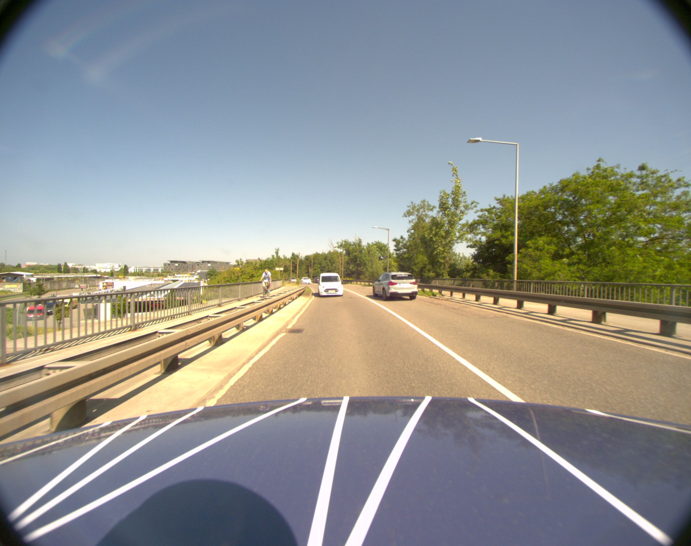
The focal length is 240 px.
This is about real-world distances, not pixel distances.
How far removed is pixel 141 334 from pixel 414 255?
79.4ft

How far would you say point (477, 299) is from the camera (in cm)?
1158

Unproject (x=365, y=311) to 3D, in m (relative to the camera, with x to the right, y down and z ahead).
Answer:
(0.84, 1.59, 10.84)

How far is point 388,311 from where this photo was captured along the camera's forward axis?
34.7 ft

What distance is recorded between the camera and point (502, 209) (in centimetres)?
2568

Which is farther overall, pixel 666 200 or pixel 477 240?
pixel 477 240

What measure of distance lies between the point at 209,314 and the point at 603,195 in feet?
73.6

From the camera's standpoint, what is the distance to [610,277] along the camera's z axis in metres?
12.5

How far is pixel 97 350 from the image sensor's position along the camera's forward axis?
5012 mm

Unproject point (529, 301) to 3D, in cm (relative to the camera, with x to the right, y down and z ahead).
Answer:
(618, 89, 823)

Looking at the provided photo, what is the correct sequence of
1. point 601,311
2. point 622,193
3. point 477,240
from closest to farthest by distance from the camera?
point 601,311 < point 622,193 < point 477,240

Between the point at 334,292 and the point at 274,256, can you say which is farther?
the point at 274,256

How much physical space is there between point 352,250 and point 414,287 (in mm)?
29929

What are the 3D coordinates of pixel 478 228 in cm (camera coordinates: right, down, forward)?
(1370, -495, 2531)

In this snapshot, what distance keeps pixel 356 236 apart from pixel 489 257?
2567 centimetres

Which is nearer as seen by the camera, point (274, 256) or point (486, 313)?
point (486, 313)

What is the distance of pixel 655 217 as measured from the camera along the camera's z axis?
1253 centimetres

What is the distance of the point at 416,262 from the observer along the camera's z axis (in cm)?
2627

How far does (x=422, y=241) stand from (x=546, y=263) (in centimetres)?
1165

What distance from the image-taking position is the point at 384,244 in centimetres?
6873

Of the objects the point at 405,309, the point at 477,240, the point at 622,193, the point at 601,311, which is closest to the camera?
the point at 601,311

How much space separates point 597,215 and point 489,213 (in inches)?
492

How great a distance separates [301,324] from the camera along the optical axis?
27.0ft
